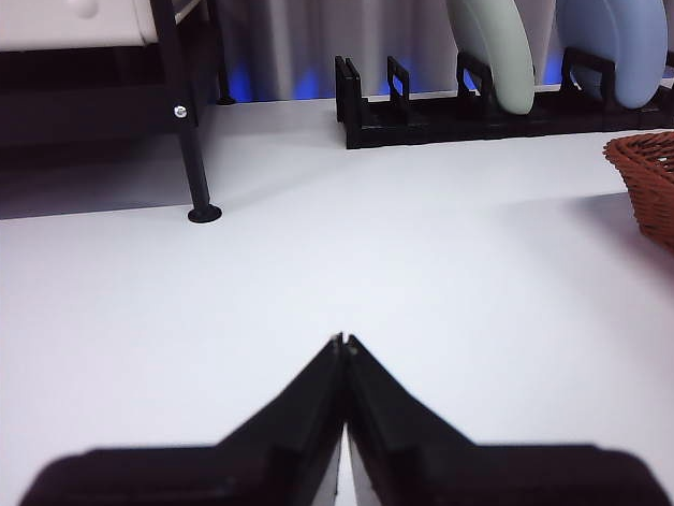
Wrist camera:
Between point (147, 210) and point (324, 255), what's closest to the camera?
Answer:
point (324, 255)
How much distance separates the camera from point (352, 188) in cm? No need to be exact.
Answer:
46
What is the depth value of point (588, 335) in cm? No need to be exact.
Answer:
28
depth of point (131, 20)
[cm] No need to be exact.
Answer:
34
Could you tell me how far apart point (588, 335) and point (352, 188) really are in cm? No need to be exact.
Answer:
25
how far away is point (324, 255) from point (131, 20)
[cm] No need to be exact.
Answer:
21
